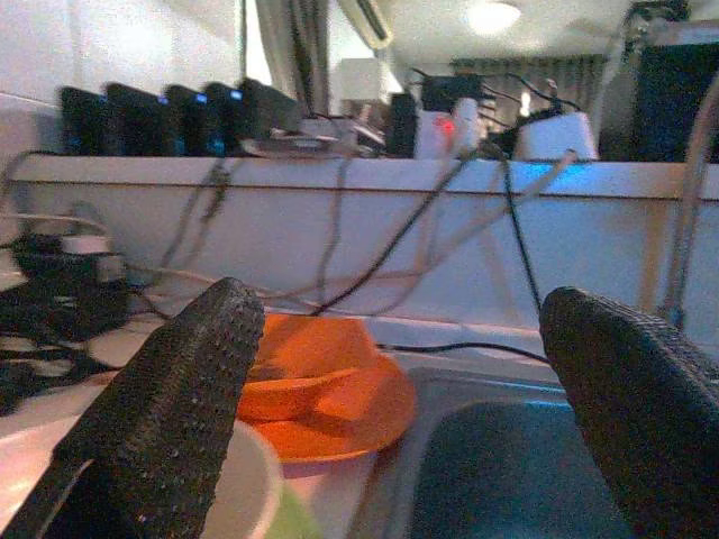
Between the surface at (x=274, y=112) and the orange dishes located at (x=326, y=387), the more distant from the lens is the surface at (x=274, y=112).
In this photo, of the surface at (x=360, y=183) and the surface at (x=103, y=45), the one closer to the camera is the surface at (x=360, y=183).
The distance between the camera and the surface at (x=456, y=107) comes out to 52cm.
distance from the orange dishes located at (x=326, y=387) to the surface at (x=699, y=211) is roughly 41cm
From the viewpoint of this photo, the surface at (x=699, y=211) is 46cm away.
